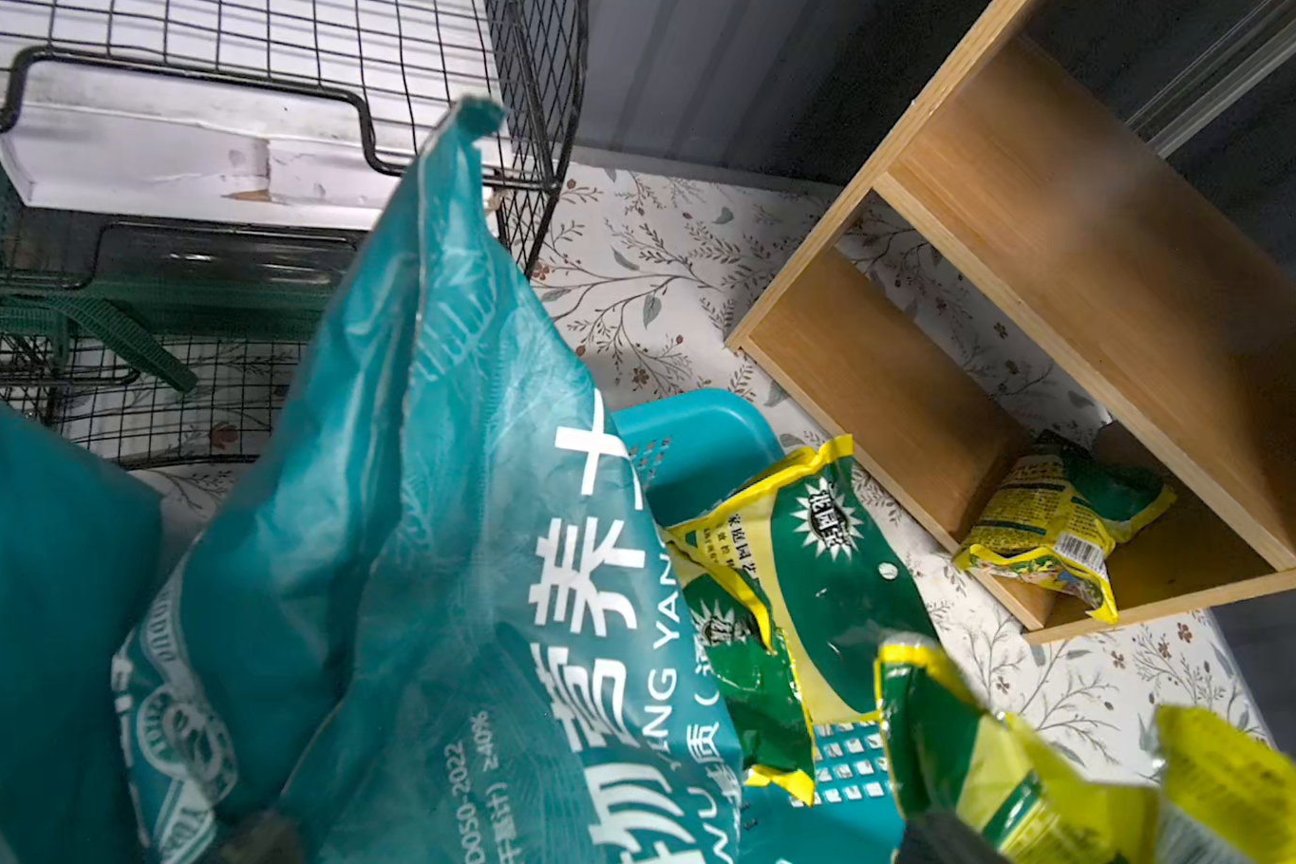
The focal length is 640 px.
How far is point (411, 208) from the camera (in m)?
0.10
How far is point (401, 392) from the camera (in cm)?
11.0
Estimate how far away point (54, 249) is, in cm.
23.6
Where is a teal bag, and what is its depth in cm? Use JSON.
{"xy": [460, 652], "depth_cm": 15.0}
